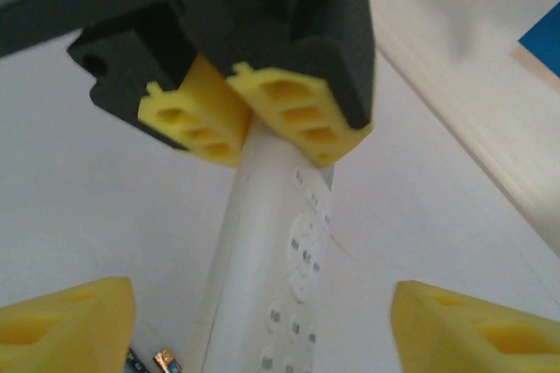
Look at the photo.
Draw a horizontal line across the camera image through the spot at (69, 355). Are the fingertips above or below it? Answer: above
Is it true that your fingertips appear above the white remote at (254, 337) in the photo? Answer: yes
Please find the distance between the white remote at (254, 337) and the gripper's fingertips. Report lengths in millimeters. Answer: 16
